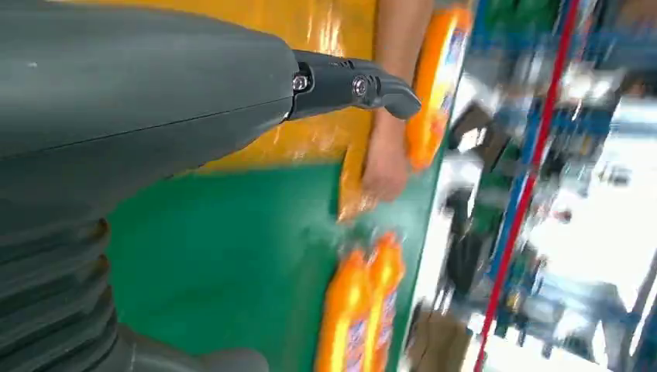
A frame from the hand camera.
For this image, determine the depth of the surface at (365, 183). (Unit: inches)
20.4

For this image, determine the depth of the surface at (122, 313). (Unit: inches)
10.7

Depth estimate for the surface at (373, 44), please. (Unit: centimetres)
45.4

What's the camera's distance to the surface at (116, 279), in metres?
0.262

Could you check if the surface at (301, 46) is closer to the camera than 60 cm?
Yes.

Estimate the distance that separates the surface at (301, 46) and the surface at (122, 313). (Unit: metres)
0.308

